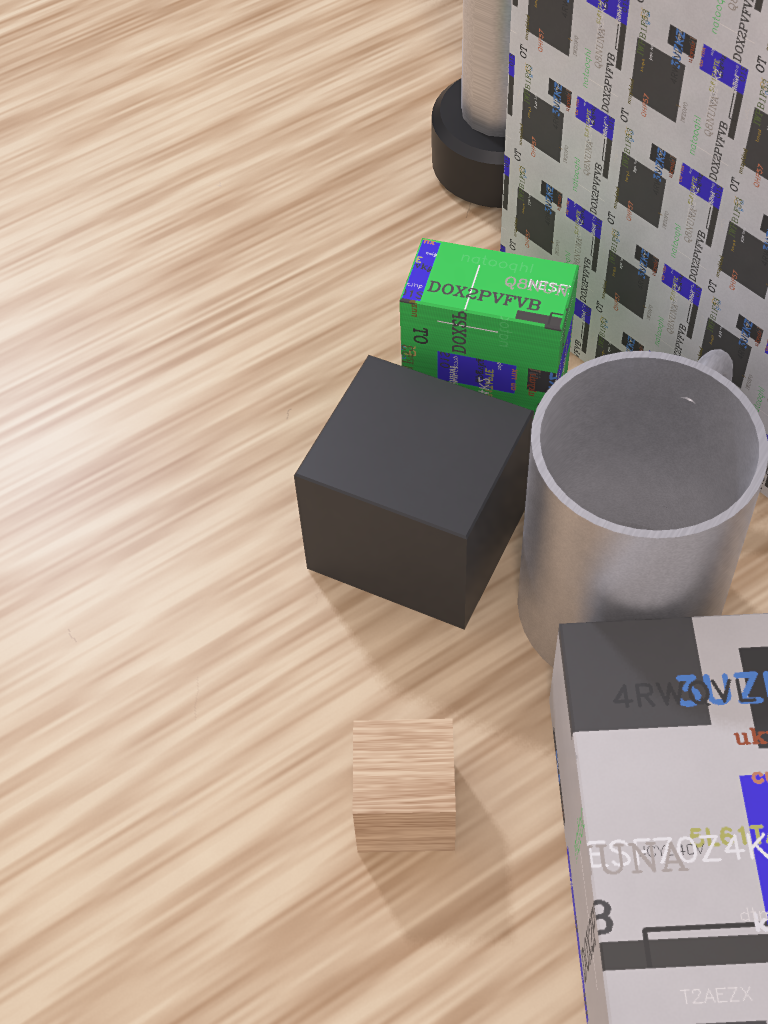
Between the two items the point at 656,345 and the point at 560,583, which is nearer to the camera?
the point at 560,583

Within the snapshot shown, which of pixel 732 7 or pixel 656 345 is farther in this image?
pixel 656 345

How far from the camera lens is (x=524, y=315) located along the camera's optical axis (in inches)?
21.50

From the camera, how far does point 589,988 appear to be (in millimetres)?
472

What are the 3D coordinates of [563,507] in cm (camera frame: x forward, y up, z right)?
(47.7, 0.1, 5.9)

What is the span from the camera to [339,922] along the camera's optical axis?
1.664 feet

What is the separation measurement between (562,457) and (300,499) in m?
0.099

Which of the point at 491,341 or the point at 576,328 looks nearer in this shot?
the point at 491,341

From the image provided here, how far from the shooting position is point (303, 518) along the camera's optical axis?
55.9cm

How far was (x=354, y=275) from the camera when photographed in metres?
0.682

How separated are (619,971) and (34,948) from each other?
205 mm

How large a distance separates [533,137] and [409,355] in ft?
0.326

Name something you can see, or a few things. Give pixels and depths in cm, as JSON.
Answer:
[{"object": "block", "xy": [404, 785], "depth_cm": 49.8}, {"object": "box", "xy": [488, 320], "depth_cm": 54.9}]

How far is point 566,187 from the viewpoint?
0.580 m

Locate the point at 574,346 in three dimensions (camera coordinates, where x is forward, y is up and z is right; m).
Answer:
(0.645, 0.073, 0.084)

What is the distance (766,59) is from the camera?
461 millimetres

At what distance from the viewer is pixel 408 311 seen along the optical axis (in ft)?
1.828

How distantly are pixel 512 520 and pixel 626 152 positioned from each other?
14.9 centimetres
